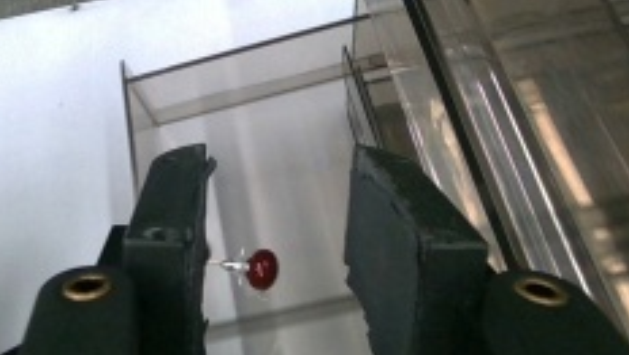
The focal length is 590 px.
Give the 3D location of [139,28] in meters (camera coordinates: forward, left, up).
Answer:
(0.249, 0.077, 0.066)

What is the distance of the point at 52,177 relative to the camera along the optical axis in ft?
0.72

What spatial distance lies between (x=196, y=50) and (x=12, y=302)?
0.408ft

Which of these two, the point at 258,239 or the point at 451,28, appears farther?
the point at 258,239

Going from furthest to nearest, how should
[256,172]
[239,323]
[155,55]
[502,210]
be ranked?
[155,55] > [256,172] > [239,323] > [502,210]

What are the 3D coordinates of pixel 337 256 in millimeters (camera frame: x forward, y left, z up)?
(208, -7, -27)

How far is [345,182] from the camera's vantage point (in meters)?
0.22

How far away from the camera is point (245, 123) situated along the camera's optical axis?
23.0 centimetres

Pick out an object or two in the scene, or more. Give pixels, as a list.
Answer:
- small red-headed pin (258, 269)

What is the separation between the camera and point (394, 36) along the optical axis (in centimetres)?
14.4

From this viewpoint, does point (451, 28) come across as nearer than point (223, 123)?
Yes

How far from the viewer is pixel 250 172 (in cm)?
22.1

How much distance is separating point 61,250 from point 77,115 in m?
0.06

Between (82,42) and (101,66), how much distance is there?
0.02m

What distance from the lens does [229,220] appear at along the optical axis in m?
0.21

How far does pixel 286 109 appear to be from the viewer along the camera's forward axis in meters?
0.23

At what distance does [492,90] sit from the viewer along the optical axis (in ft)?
0.38

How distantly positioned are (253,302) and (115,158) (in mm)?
79
